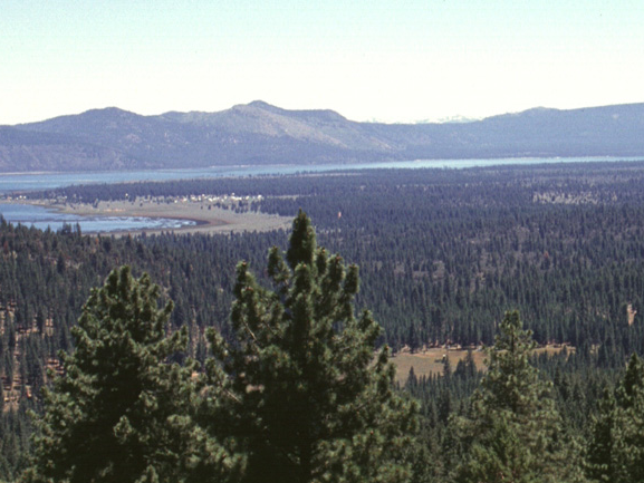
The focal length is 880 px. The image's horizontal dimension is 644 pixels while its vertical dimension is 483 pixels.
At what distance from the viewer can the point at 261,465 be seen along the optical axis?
26203mm

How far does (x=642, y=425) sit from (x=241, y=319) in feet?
63.9

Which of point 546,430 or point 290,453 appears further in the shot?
point 546,430

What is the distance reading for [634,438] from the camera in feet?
120

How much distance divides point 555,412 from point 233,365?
77.0 feet

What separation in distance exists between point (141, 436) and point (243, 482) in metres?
4.23

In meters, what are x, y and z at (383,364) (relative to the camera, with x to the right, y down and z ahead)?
(1.92, 3.84, 27.27)

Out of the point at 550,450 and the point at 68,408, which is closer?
the point at 68,408

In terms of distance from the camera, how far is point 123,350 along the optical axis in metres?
29.0

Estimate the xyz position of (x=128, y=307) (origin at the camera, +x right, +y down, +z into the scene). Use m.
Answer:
(-6.46, 2.22, 29.57)

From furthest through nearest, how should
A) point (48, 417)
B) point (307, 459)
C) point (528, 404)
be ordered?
point (528, 404), point (48, 417), point (307, 459)

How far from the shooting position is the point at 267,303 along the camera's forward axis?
27.3 metres

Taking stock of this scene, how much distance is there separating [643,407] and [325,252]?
18.5 metres

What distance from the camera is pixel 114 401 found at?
29136 mm

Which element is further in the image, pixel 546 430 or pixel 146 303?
pixel 546 430

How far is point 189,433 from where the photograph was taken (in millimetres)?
28857

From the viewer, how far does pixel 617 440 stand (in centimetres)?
4262

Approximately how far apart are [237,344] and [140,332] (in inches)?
138

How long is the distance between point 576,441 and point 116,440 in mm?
35981

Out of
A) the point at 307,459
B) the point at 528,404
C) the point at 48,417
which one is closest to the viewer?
the point at 307,459

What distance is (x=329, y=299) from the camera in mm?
27183

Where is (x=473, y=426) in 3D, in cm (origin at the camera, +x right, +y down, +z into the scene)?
(741, 906, 4246)

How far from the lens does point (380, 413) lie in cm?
2639
